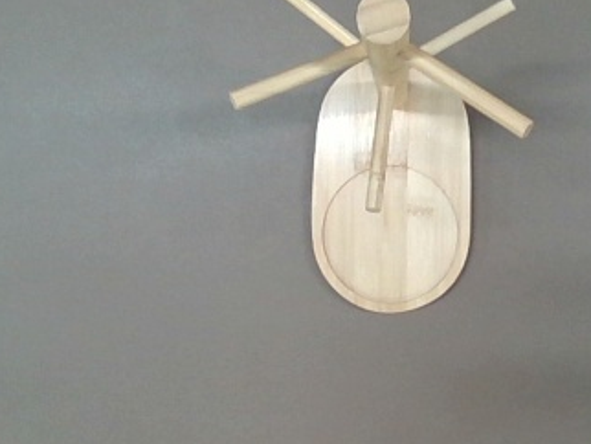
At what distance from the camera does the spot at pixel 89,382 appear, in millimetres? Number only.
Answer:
670
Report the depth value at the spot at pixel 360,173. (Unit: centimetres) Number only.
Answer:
61.4
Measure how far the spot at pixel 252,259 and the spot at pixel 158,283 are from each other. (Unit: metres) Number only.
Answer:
0.088
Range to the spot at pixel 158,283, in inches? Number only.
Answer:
25.8
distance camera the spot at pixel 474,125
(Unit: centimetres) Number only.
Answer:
60.7
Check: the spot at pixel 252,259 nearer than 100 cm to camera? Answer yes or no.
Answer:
Yes
